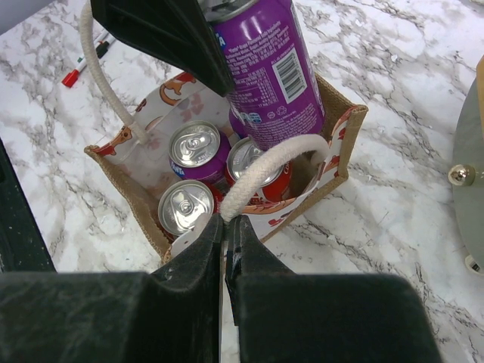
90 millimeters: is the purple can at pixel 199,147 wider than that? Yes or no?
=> no
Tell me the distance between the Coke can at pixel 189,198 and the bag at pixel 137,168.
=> 80 millimeters
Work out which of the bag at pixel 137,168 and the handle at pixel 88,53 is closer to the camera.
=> the handle
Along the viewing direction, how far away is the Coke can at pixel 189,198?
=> 273 millimeters
